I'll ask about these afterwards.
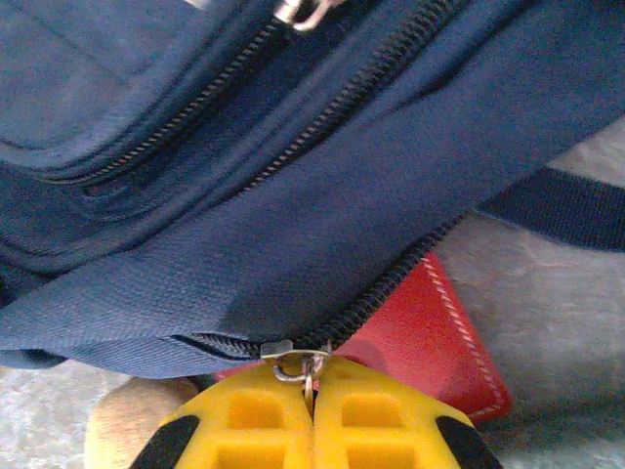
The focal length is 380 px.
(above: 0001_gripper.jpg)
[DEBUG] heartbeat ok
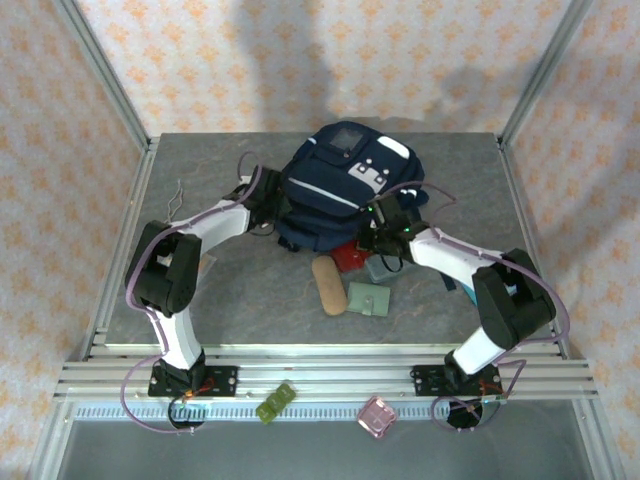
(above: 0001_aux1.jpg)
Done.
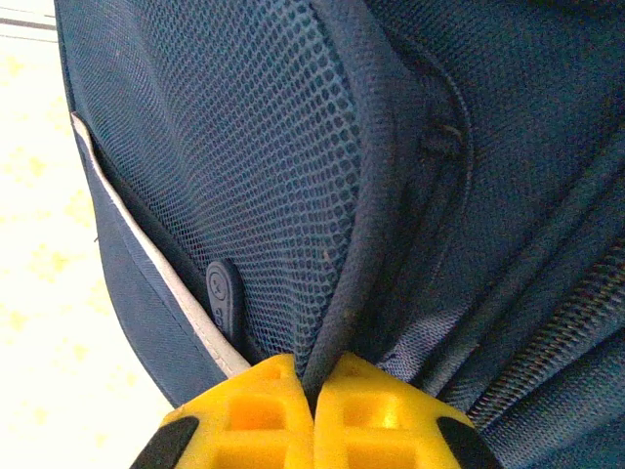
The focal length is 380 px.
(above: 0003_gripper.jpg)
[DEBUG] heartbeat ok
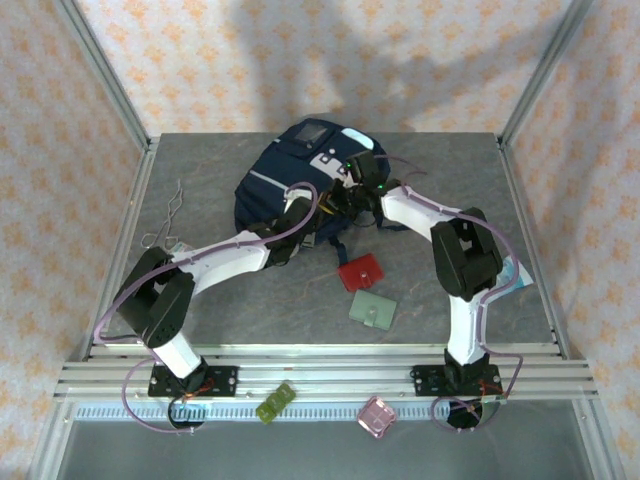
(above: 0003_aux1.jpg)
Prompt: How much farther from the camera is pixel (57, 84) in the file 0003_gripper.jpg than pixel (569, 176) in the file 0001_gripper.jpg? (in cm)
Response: 44.4 cm.

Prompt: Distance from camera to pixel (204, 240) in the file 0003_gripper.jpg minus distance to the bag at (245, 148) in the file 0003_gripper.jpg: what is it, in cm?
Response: 2.6 cm.

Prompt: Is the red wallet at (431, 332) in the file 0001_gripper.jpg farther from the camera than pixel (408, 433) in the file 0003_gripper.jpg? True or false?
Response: True.

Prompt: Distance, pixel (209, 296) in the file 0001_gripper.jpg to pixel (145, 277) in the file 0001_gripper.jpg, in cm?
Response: 1.3 cm.

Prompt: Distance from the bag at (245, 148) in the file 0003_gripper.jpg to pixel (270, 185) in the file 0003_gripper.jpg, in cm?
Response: 1.2 cm.

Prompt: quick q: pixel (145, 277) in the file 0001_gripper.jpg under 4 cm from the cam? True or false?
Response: False.

